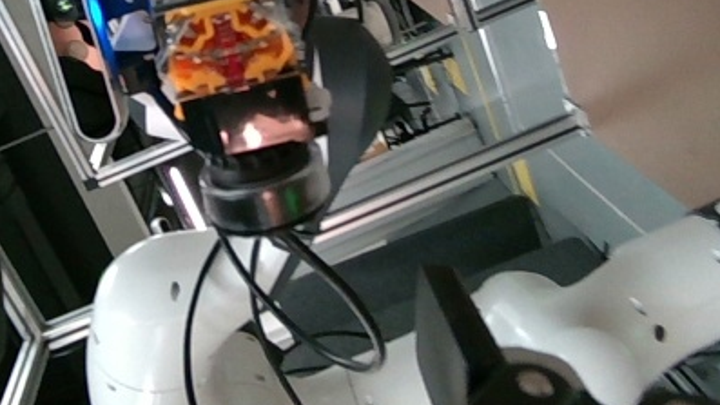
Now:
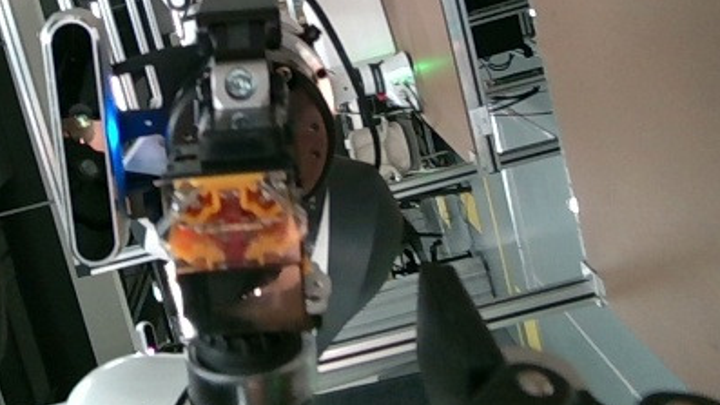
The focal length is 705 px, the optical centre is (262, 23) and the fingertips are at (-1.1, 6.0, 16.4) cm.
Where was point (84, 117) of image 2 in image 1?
[64, 0]
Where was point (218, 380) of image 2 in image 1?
[235, 196]
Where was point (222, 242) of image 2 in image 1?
[220, 66]
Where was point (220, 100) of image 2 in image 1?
out of view
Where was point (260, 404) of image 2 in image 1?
[277, 211]
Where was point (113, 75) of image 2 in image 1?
out of view
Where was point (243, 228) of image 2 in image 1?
[239, 50]
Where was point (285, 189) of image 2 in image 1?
[275, 7]
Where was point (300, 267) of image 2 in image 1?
[299, 81]
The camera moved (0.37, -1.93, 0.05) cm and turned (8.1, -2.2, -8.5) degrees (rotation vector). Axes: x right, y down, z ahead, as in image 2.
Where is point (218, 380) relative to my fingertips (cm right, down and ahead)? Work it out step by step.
In image 1: (235, 196)
Lens distortion: small
Without the rotation = (235, 196) rotated by (-8.1, 2.2, 8.5) degrees = (227, 301)
Disparity in y = 301 - 380 = -79 px
Pixels from centre = 301 - 23 = 278 px
Depth = (focal length * move down - pixels from centre * move ahead) / disparity = (705 * (-1.93) - 278 * 0.05) / (-79) = (-1360.65 - 13.9) / (-79) = -1374.55 / (-79) = 17.4 cm
Right of the camera = (x - centre x) * depth / focal length = (218 - 262) * 17.4 / 705 = -1.1 cm
Down from the camera = (y - centre y) * depth / focal length = (380 - 23) * 17.4 / 705 = 8.8 cm
From the fingertips = (right, down, depth) - fingertips = (-1.1, 8.8, 17.4) - (-1.1, 6.0, 16.4) = (0.0, 2.8, 1.0) cm
Is that point where the fingertips would close? no
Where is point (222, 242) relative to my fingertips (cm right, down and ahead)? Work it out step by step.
In image 1: (220, 66)
Lens distortion: small
Without the rotation = (220, 66) rotated by (-8.1, 2.2, 8.5) degrees = (233, 162)
Disparity in y = 162 - 242 = -80 px
Pixels from centre = 162 - 23 = 139 px
Depth = (focal length * move down - pixels from centre * move ahead) / disparity = (705 * (-1.93) - 139 * 0.05) / (-80) = (-1360.65 - 6.95) / (-80) = -1367.6 / (-80) = 17.1 cm
Right of the camera = (x - centre x) * depth / focal length = (222 - 262) * 17.1 / 705 = -1.0 cm
Down from the camera = (y - centre y) * depth / focal length = (242 - 23) * 17.1 / 705 = 5.3 cm
From the fingertips = (right, down, depth) - fingertips = (-1.0, 5.3, 17.1) - (-1.1, 6.0, 16.4) = (0.1, -0.7, 0.7) cm
Is that point where the fingertips would close? maybe
